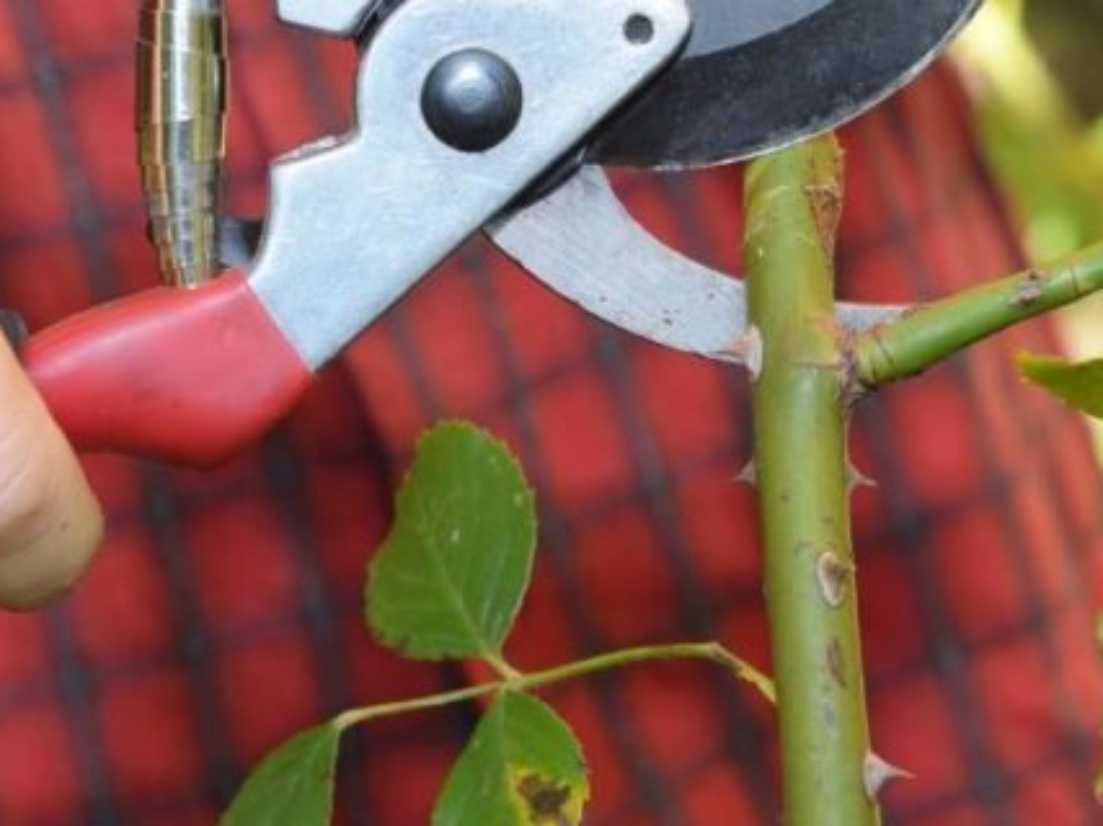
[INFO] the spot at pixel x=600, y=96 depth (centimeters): 48.8
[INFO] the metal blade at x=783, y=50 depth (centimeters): 48.5
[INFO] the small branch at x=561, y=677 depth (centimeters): 48.7
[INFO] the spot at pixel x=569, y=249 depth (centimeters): 49.8
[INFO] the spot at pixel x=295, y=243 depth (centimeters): 49.2
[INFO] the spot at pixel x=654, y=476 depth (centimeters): 61.4
